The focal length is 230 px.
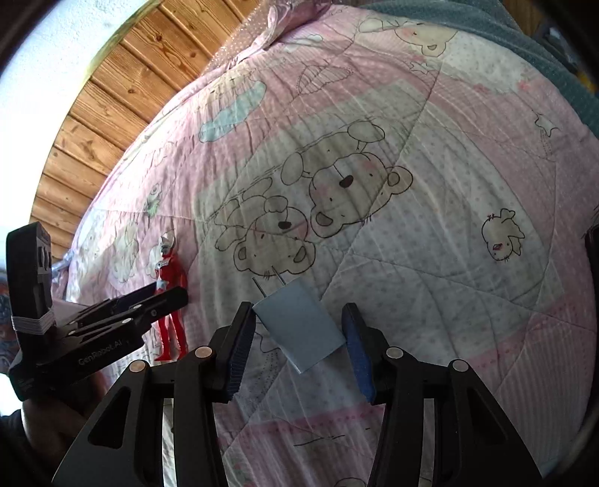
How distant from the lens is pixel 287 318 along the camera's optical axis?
10.7 centimetres

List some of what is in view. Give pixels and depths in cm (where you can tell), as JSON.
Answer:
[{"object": "teal blanket", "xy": [524, 41]}, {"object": "white plug-in charger", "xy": [300, 330], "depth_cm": 10.6}]

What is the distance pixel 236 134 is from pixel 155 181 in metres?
0.16

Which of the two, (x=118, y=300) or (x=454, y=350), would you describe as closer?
(x=454, y=350)

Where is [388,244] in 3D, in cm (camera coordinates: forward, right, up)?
(12.6, 5.3, 0.2)

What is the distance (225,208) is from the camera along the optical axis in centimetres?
19.4

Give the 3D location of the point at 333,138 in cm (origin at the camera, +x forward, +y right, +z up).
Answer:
(16.6, 2.9, 8.7)

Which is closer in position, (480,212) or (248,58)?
(480,212)

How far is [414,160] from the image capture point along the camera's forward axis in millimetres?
132

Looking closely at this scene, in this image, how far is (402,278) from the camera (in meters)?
0.12

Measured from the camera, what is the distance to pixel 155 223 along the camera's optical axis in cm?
24.6

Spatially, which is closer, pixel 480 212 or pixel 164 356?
pixel 480 212

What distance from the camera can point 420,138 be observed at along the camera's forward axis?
0.13 meters

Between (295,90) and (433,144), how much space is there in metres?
0.16

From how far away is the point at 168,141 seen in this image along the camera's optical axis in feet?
1.03

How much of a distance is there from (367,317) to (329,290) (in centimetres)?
2.8

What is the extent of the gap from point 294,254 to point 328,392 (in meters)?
0.09

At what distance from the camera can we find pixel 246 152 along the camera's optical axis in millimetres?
206
